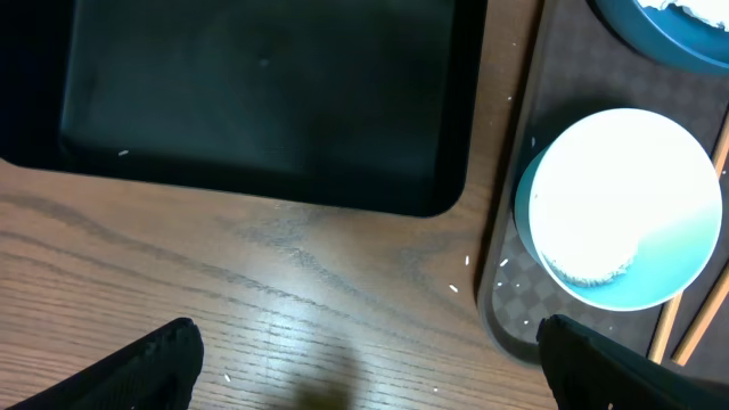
- Need the left-right offset of the blue curved dish located at <677, 43> wrt the fingertips.
- It's 18.2 cm to the right.
- Operator here: in the gripper camera, should I jog up or down to aim at the blue curved dish located at <677, 43>?
- Shift up.
- Ignoring left-right and up-down, how far ahead of the fingers along the tool axis is the blue curved dish located at <677, 43>?
- It's 16.4 cm.
